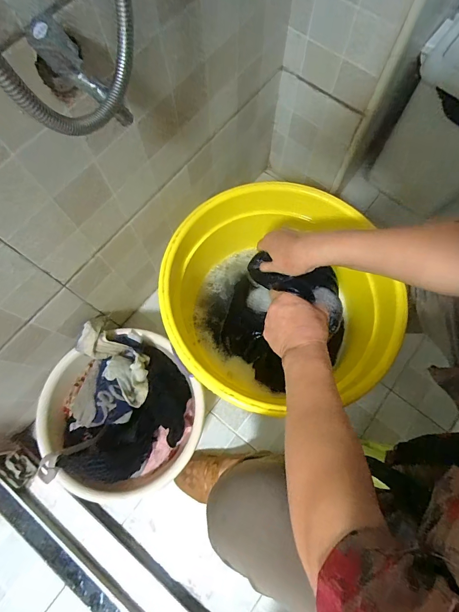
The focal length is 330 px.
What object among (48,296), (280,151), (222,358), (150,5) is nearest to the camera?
(150,5)

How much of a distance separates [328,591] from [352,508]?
0.181ft

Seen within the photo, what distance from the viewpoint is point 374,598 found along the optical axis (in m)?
0.182

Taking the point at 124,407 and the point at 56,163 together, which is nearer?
the point at 56,163

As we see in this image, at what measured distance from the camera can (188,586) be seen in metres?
0.642

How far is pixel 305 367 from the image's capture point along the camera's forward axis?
14.81 inches

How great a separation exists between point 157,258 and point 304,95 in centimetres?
45.2

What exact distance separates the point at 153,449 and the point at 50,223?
1.453ft

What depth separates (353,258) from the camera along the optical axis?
1.296ft

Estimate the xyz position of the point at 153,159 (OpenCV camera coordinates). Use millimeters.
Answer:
(-119, -228, 520)

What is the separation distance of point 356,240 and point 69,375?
2.014 ft

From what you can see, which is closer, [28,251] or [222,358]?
[28,251]

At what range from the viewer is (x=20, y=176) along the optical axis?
1.176 feet

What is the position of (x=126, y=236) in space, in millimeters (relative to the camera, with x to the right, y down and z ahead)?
(-184, -124, 592)

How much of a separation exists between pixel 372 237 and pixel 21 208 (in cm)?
40.6

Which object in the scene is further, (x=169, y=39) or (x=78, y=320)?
(x=78, y=320)

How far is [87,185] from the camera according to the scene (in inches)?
17.68

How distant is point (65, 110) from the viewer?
36.2 cm

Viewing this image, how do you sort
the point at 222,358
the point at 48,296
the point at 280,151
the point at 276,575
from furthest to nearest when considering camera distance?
the point at 280,151 → the point at 222,358 → the point at 48,296 → the point at 276,575

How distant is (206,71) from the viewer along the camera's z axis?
501 millimetres

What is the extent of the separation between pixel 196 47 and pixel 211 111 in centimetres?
11.2

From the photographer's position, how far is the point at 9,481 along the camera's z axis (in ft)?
2.149

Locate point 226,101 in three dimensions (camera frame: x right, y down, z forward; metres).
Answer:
(-0.005, -0.361, 0.590)
